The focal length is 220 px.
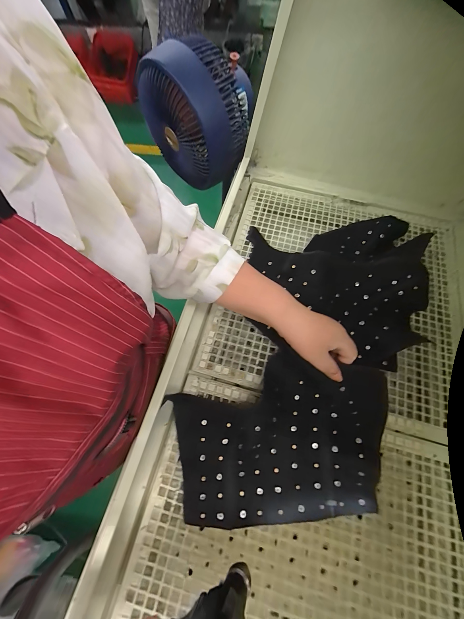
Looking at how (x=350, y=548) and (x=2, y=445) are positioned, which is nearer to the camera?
(x=2, y=445)

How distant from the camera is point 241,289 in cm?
27.5

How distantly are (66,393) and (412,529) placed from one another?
0.447m

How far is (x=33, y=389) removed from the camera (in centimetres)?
14.0

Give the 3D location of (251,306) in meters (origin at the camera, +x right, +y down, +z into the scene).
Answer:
(0.024, -0.004, 0.281)

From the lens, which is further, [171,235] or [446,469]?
[446,469]

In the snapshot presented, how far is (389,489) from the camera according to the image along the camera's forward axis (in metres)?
0.312

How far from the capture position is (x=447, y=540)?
0.961 feet

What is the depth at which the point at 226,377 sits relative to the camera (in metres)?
0.365

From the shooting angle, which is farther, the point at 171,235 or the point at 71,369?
the point at 171,235

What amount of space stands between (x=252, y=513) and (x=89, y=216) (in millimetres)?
385

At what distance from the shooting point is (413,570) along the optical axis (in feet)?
0.927

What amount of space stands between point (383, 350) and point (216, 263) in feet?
0.983

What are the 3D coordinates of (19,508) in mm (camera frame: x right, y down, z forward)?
(-150, 140, 158)

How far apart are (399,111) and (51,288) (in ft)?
2.177

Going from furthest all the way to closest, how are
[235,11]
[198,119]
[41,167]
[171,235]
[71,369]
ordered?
[235,11]
[198,119]
[171,235]
[71,369]
[41,167]

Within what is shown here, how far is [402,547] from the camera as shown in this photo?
0.950 feet

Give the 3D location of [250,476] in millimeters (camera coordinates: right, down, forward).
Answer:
(26, 232, 312)

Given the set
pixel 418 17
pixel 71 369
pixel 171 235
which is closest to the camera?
pixel 71 369

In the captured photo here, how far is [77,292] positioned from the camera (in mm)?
144

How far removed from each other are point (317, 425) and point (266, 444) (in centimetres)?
8.2

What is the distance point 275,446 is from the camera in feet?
1.070

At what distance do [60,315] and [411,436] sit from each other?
0.465m
